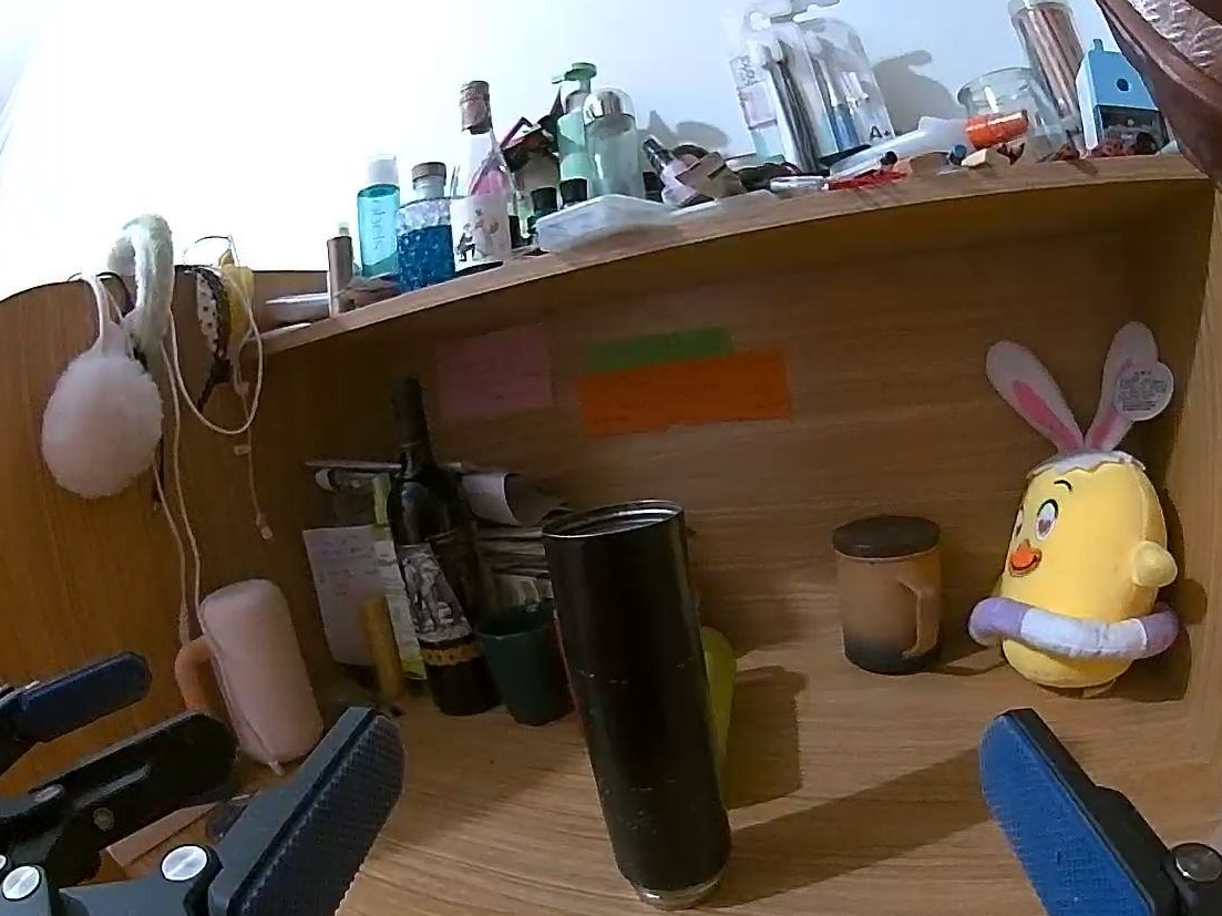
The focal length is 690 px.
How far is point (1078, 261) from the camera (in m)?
0.478
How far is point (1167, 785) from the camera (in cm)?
32.2
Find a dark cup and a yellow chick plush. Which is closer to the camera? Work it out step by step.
Dark cup: at (521, 647), depth ≈ 51.7 cm
Yellow chick plush: at (1075, 607), depth ≈ 40.6 cm
Compare the depths: 40.6 < 51.7
Closer: yellow chick plush
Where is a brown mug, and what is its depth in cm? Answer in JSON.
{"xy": [890, 562], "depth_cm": 51.2}
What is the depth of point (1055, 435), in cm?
49.8
